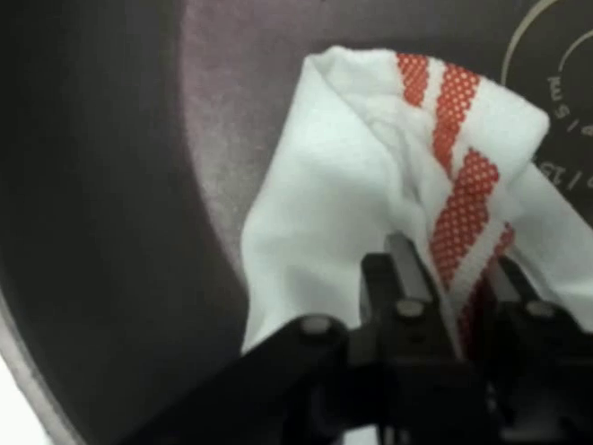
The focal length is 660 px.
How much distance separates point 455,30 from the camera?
0.18m

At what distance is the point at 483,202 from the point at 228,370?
0.08 meters

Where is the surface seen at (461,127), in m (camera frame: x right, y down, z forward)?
(0.041, -0.023, 0.160)

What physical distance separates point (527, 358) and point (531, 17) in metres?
0.10

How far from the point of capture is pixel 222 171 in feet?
0.62

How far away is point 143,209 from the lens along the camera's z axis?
184 millimetres

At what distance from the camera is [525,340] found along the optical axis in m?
0.12

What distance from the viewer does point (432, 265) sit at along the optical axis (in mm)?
154

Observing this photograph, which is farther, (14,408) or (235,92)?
(14,408)

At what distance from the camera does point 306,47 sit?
0.590 ft

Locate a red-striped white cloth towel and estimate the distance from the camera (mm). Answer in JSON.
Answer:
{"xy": [320, 181], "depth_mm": 165}

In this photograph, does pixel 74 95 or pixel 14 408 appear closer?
pixel 74 95

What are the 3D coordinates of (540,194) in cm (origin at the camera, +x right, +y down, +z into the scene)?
(5.9, -0.7, 15.8)

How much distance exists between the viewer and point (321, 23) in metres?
0.18

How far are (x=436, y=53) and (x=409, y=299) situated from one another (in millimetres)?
78

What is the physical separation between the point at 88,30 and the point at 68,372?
8.5 cm

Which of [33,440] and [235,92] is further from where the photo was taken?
[33,440]

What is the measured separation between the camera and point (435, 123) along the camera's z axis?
0.16m
